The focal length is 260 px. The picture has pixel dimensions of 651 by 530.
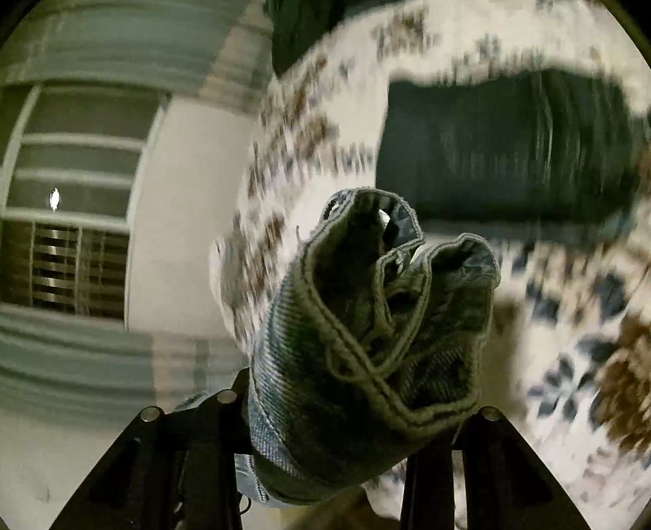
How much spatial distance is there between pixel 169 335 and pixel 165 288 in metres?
0.31

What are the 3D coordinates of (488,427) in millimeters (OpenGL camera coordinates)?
(54, -52, -61)

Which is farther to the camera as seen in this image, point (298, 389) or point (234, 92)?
point (234, 92)

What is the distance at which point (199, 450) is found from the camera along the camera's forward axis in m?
0.05

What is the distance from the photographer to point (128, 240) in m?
1.35

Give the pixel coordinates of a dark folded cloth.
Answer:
[504, 146]

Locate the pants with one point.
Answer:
(363,355)

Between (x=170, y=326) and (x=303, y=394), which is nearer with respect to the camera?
(x=303, y=394)

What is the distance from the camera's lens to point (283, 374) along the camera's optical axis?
6.2cm

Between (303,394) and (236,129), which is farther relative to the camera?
(236,129)

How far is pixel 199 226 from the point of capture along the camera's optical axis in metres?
1.53

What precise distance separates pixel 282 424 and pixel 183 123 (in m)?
1.91

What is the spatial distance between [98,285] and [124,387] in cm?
70.3

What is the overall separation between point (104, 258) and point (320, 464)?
1894 millimetres

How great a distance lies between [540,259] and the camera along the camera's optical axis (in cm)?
24.2

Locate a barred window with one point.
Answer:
(61, 267)

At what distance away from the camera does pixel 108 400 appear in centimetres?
113.0

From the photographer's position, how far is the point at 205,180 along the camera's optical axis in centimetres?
152.2

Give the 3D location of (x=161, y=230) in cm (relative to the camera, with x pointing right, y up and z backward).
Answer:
(-103.2, 23.3, -140.8)

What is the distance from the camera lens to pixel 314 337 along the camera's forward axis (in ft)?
0.20
